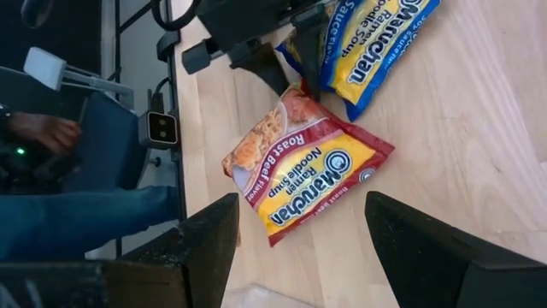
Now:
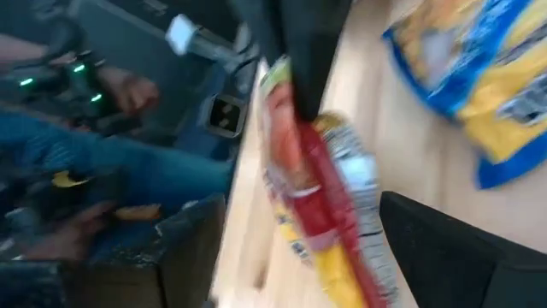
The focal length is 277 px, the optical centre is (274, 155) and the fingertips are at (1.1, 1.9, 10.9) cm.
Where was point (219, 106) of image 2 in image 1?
[155, 120]
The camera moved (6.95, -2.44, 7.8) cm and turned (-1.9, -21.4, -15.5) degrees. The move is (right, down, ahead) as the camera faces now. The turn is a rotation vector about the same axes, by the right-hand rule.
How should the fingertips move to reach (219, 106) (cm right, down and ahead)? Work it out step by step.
In image 1: (155, 120)
Lens distortion: small
Without the rotation = (155, 120) rotated by (1.9, 21.4, 15.5) degrees = (277, 99)
Disparity in x = 277 - 219 = 58 px
Pixels from centre = 277 - 274 = 3 px
Depth = (focal length * move right - pixels from centre * move ahead) / disparity = (277 * 6.95 - 3 * 7.8) / 58 = (1925.15 - 23.4) / 58 = 1901.75 / 58 = 32.8 cm
Right of the camera = (x - centre x) * depth / focal length = (219 - 274) * 32.8 / 277 = -6.5 cm
Down from the camera = (y - centre y) * depth / focal length = (106 - 155) * 32.8 / 277 = -5.8 cm
Offset = (right, down, depth) - fingertips = (-6.5, -5.8, 32.8) - (1.1, 1.9, 10.9) = (-7.6, -7.7, 21.9) cm
Between the fingers? no
